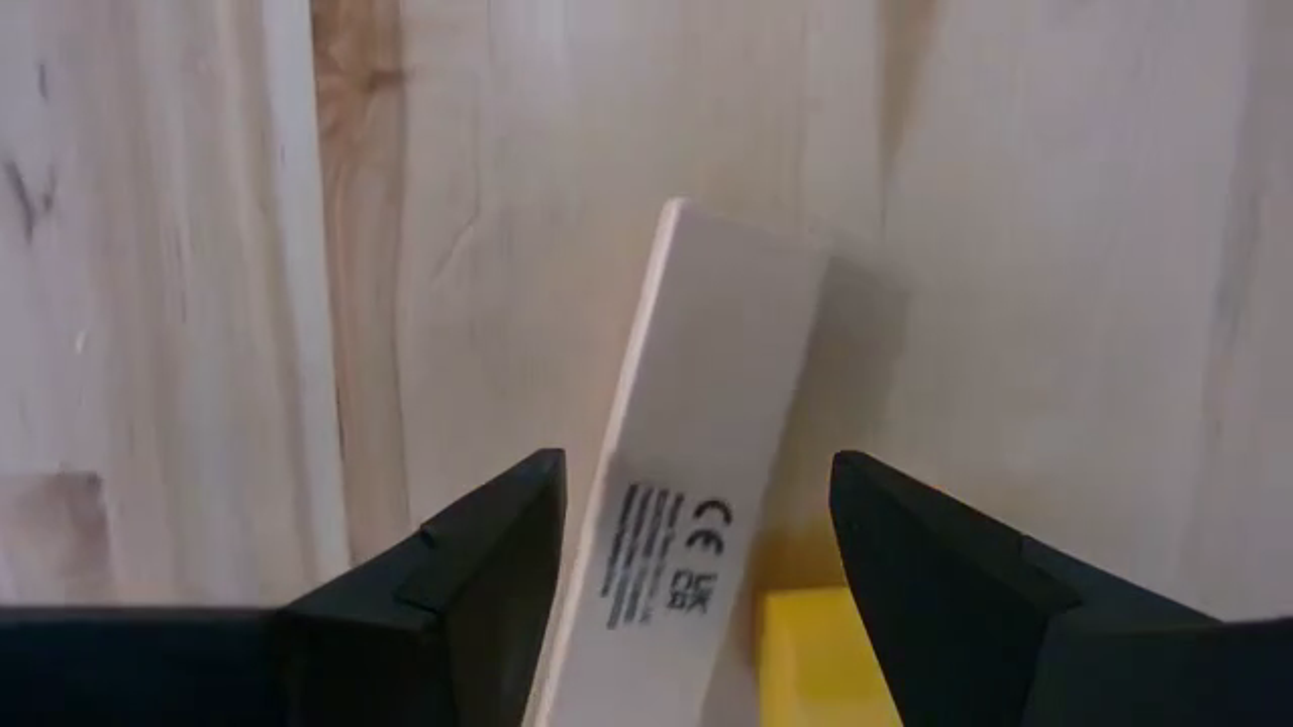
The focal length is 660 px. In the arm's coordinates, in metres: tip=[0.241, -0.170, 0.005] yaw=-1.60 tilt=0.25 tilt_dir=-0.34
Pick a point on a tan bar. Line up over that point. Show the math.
Tan bar: at (706, 503)
Where the gripper would land: (704, 471)
Offset right in the picture ≈ 0.000 m
Offset up in the picture ≈ -0.006 m
Picture right, in the arm's axes = (cos(yaw), sin(yaw)) = (cos(-1.60), sin(-1.60)) = (-0.029, -1.000)
Picture up, in the arm's axes = (-sin(yaw), cos(yaw)) = (1.000, -0.029)
Move = offset right × picture right + offset up × picture up = 0.000 × (-0.029, -1.000) + (-0.006) × (1.000, -0.029) = (-0.006, 0.000) m
Goal = tip + move = (0.241, -0.170) + (-0.006, 0.000) = (0.235, -0.170) m
Distance to move = √((-0.006)² + 0.000²) = 0.006 m
Lined up before the move (within 0.02 m)? 0.006 < 0.02, so yes
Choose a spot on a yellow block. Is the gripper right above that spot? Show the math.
Yellow block: at (827, 657)
Where the gripper would land: (704, 471)
Offset right in the picture ≈ 0.020 m
Offset up in the picture ≈ -0.029 m
Picture right, in the arm's axes = (cos(yaw), sin(yaw)) = (cos(-1.60), sin(-1.60)) = (-0.029, -1.000)
Picture up, in the arm's axes = (-sin(yaw), cos(yaw)) = (1.000, -0.029)
Move = offset right × picture right + offset up × picture up = 0.020 × (-0.029, -1.000) + (-0.029) × (1.000, -0.029) = (-0.030, -0.019) m
Goal = tip + move = (0.241, -0.170) + (-0.030, -0.019) = (0.211, -0.189) m
Distance to move = √((-0.030)² + (-0.019)²) = 0.036 m
Lined up (within 0.02 m)? 0.036 ≥ 0.02, so no
